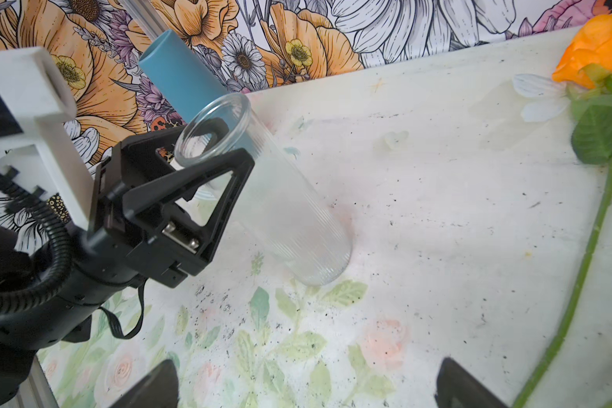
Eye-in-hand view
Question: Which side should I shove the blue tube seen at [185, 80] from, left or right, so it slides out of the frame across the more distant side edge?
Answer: left

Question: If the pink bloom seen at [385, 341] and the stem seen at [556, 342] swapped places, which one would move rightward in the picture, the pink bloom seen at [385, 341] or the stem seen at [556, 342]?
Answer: the pink bloom

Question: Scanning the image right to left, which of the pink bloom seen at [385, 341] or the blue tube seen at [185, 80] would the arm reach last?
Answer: the blue tube

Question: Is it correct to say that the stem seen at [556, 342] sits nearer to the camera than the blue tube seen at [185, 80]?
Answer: yes

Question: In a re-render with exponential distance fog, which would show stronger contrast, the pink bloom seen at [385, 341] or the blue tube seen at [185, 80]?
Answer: the pink bloom

